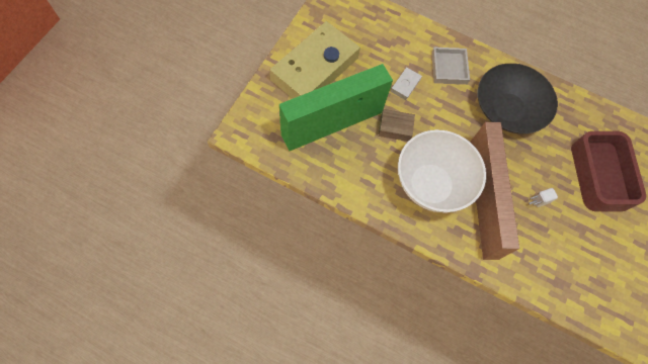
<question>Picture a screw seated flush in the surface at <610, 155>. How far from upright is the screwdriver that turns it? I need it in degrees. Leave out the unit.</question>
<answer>0</answer>
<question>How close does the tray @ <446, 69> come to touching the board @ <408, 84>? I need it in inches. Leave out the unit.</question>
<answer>1</answer>
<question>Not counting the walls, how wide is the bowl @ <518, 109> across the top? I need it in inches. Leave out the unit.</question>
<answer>6</answer>
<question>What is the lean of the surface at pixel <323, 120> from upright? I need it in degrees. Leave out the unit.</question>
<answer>0</answer>
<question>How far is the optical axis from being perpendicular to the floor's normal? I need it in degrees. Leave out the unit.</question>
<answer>69</answer>
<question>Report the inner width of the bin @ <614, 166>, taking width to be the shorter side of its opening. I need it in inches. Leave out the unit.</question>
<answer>3</answer>
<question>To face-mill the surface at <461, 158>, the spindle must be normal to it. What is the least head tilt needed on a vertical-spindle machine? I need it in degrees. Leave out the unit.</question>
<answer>62</answer>
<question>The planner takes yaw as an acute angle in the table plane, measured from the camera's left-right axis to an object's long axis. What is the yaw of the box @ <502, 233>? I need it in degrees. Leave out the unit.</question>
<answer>90</answer>
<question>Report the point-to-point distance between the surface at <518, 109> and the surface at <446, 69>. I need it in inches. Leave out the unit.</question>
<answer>7</answer>
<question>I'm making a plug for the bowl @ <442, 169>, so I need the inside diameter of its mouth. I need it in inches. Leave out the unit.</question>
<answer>6</answer>
